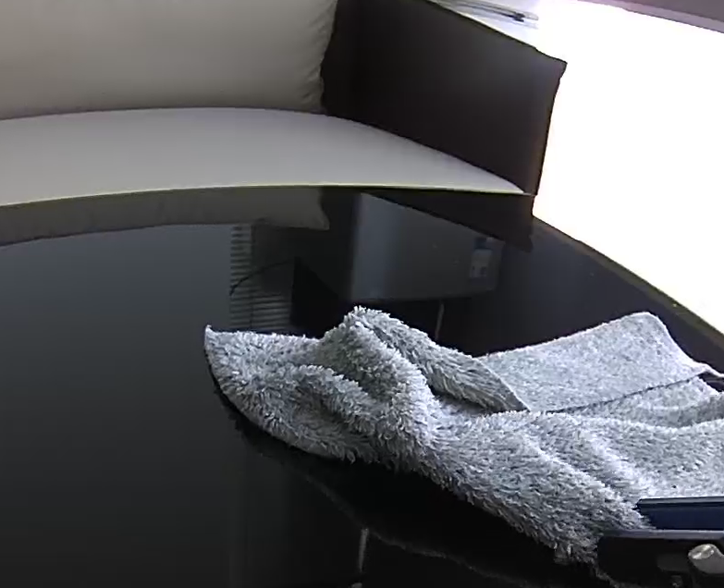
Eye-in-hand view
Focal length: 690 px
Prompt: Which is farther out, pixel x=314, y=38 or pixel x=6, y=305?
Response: pixel x=314, y=38

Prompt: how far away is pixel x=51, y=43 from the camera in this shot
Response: approx. 1071 mm

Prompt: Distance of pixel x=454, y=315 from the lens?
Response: approx. 394 mm

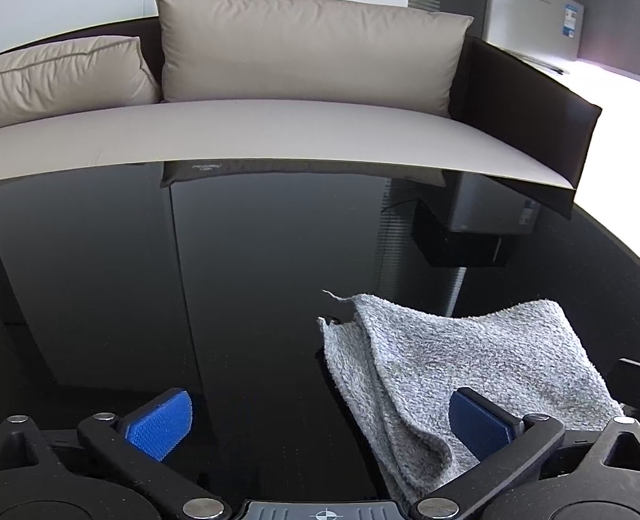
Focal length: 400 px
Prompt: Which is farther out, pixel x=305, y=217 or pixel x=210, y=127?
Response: pixel x=210, y=127

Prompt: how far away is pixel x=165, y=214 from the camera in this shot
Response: approx. 367 mm

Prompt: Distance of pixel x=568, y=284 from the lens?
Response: approx. 311 mm

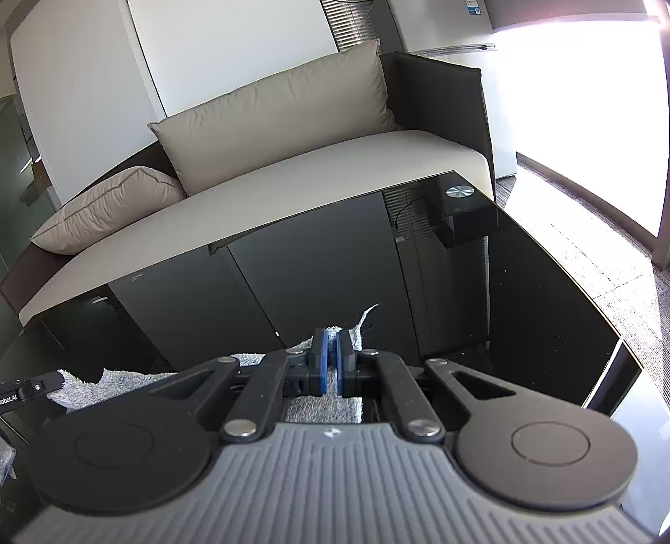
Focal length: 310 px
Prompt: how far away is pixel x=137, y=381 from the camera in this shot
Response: approx. 251 mm

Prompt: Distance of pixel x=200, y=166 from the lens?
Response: approx. 1125 mm

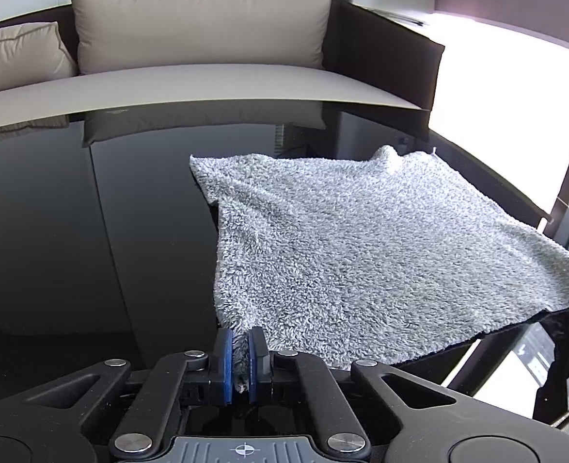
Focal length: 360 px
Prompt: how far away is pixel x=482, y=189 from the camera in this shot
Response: approx. 389 mm

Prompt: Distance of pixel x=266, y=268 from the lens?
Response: approx. 225 mm

